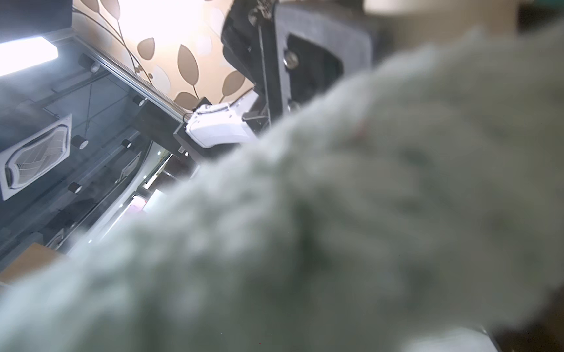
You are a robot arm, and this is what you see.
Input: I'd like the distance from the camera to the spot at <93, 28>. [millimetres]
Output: approx. 735mm
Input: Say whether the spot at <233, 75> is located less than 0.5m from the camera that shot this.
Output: no
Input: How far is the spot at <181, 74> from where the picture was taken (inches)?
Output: approx. 30.8in
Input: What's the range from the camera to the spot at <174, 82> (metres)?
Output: approx. 0.807m
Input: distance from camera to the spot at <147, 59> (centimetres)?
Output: approx. 77.1cm
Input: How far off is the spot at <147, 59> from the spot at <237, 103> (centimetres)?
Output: approx. 70.6cm
